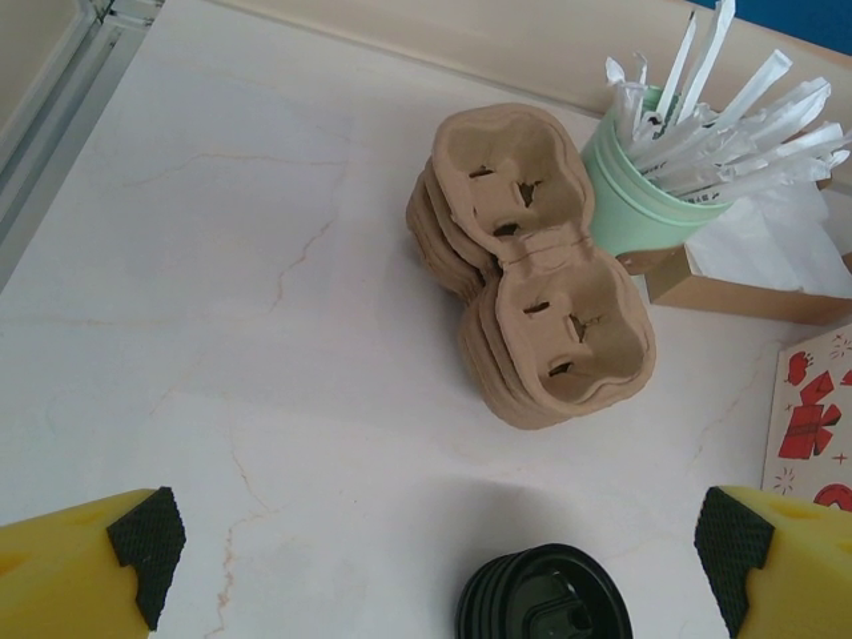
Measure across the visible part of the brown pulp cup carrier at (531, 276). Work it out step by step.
Actual size ≈ 21.0 cm
Opposite edges: (462, 113), (588, 412)
Apparent size = √((588 − 462)² + (412 − 113)²) = 324 px
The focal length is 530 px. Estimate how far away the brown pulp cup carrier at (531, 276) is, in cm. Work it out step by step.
Distance = focal length × actual size ÷ apparent size = 530 × 21.0 ÷ 324 = 34.4 cm
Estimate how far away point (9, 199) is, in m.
0.399
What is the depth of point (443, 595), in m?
0.347
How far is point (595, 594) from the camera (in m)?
0.321
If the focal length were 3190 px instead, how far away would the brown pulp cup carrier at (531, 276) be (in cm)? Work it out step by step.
Distance = focal length × actual size ÷ apparent size = 3190 × 21.0 ÷ 324 = 206.8 cm
